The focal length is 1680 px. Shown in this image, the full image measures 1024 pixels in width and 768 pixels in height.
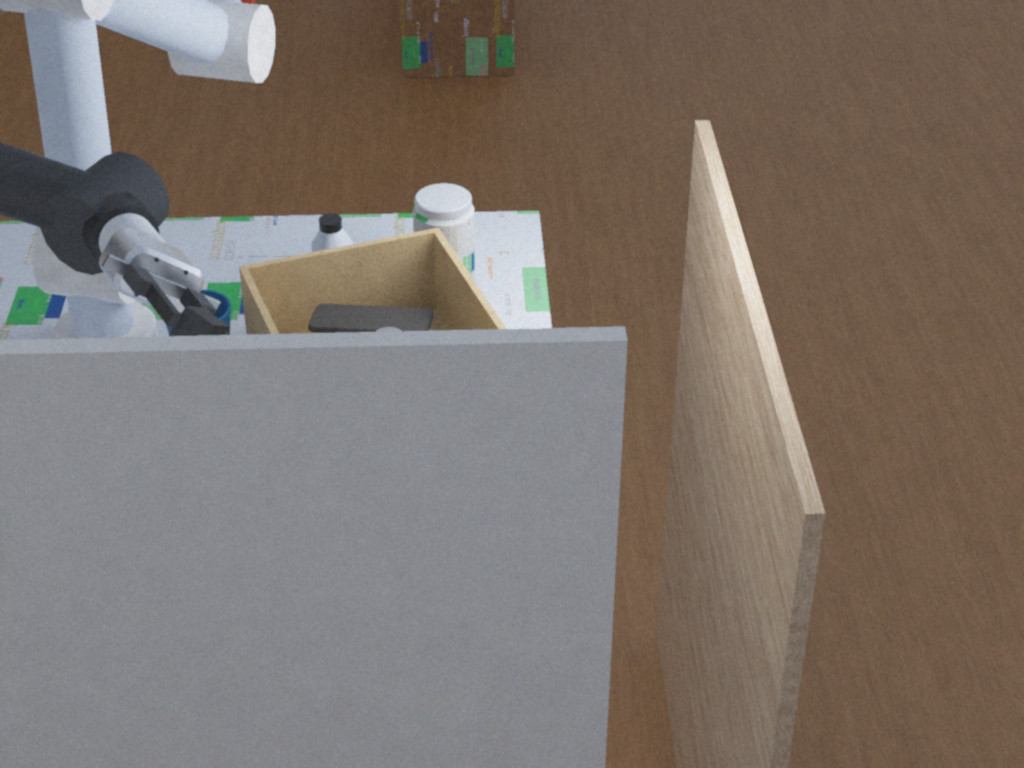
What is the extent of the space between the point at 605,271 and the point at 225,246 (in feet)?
5.588

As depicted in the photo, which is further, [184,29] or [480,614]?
[184,29]

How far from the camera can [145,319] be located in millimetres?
2133

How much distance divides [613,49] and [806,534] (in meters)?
3.397

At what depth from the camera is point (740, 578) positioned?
2.072 meters

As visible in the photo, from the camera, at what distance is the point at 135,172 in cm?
175.8

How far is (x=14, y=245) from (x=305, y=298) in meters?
0.489

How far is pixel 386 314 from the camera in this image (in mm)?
2086

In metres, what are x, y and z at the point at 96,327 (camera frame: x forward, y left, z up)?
(2.079, 0.513, 0.070)

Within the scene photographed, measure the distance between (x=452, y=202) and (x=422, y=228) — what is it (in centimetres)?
5.1

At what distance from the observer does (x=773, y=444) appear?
1839mm

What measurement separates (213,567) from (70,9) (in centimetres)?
71.6

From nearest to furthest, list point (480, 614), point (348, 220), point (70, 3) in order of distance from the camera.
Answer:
1. point (480, 614)
2. point (70, 3)
3. point (348, 220)

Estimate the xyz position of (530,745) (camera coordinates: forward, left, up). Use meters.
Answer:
(1.622, -0.018, -0.348)

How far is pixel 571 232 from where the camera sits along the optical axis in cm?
407.0

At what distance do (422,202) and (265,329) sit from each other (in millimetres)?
300

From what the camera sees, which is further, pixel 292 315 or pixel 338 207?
pixel 338 207

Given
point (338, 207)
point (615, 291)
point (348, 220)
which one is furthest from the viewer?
point (338, 207)

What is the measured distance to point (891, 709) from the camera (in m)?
2.825

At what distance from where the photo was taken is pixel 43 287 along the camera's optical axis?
2.050 meters

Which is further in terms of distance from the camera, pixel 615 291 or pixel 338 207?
pixel 338 207

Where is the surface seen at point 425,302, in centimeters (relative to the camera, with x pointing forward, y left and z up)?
(219.9, 11.3, 10.6)

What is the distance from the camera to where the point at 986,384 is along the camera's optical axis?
140.61 inches
